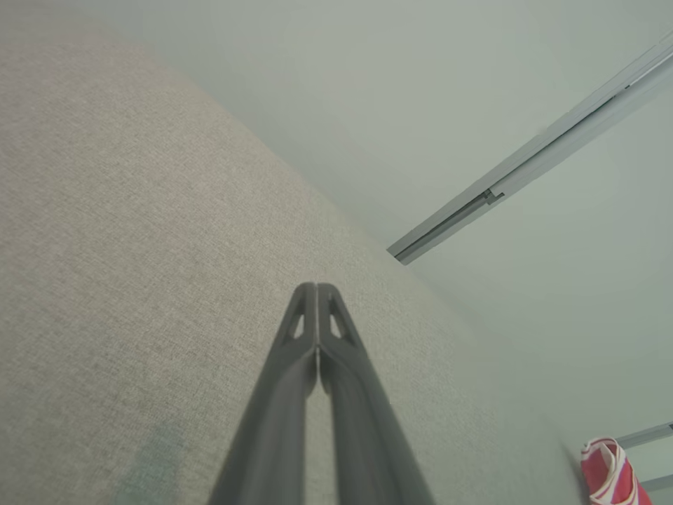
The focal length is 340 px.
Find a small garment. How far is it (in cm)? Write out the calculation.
Location: (610, 474)
Endpoints: (586, 482), (633, 469)
Apparent size = √((633 - 586)² + (482 - 469)²) = 49 px
Real size ≈ 5.7 cm
Distance = focal length × real size / apparent size = 340 × 5.7 / 49 = 39.6 cm
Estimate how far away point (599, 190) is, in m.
0.63
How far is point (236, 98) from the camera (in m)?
0.62
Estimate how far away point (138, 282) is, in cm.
18.2
